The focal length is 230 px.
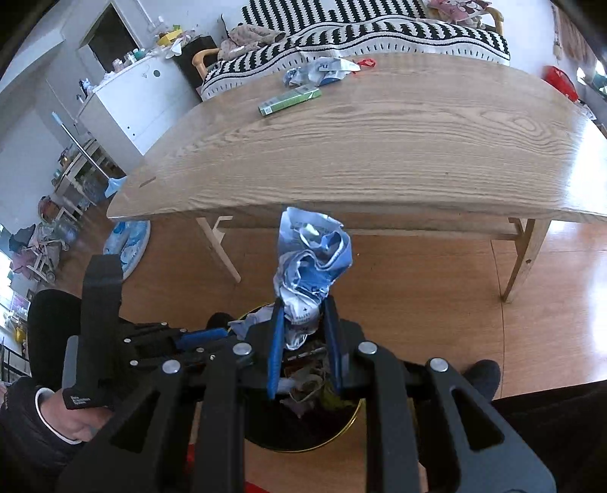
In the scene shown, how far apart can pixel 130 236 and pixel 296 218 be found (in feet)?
4.30

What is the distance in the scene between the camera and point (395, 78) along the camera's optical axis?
297 mm

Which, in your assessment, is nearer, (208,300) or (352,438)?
(352,438)

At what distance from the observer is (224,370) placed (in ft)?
0.21

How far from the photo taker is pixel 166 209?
0.910 feet

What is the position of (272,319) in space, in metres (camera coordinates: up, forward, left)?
(-0.031, 0.098, 0.014)

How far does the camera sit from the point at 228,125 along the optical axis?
14.59 inches

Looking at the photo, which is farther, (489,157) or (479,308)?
(479,308)

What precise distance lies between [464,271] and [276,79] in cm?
69.4

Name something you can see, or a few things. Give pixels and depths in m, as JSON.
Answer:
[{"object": "tabletop", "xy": [379, 144], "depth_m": 0.208}, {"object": "green box", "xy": [290, 100], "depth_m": 0.312}]

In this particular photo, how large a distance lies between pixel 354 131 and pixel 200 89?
1.86 metres

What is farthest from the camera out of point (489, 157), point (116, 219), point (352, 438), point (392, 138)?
point (352, 438)

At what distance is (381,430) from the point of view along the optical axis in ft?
0.14

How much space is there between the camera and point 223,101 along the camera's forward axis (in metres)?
0.52

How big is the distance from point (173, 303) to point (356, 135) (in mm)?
852

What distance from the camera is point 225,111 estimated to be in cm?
43.8

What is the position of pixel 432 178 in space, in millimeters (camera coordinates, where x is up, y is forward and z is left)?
(58, 166, -106)

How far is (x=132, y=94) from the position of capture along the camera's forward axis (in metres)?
0.92
